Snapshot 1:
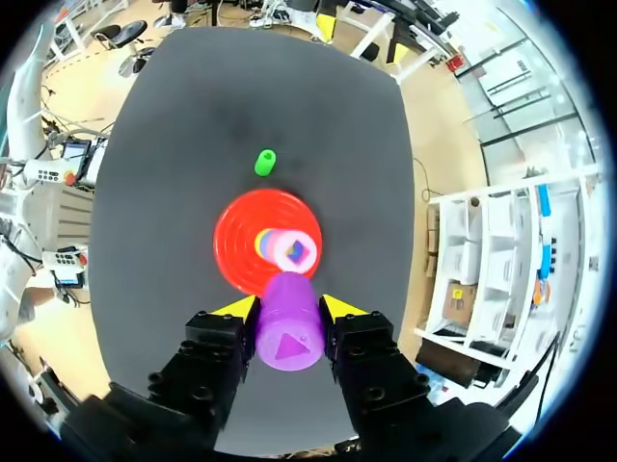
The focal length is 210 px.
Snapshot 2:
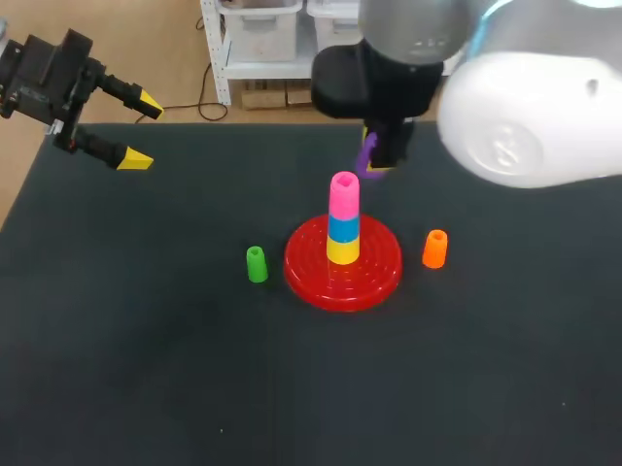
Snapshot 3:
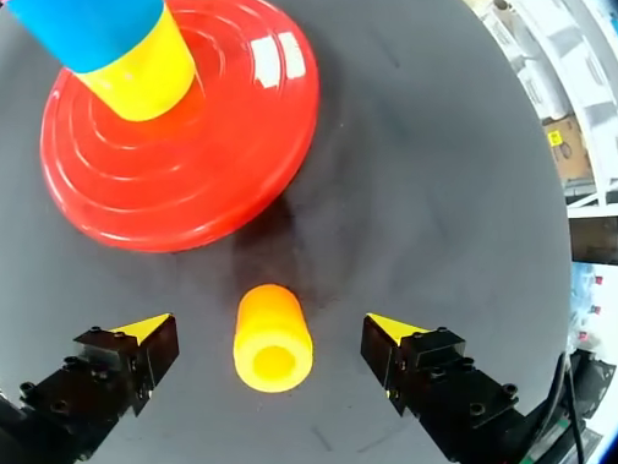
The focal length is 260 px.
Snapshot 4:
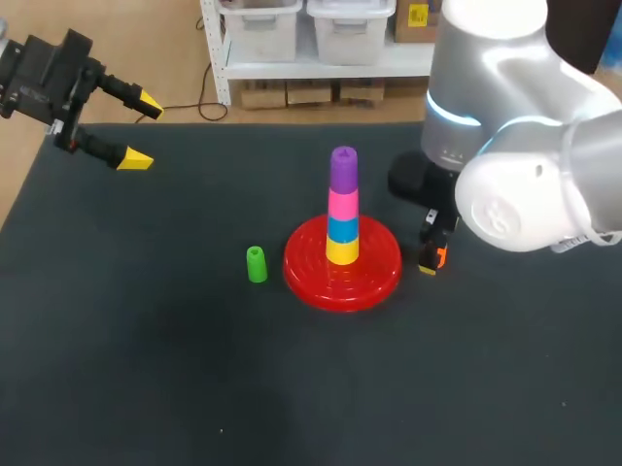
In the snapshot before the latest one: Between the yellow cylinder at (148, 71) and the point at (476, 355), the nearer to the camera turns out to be the yellow cylinder at (148, 71).
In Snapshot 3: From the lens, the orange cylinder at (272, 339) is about 7.6 cm away.
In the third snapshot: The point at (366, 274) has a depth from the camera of 13.9 cm.
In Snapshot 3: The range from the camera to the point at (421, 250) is 14.4 cm.
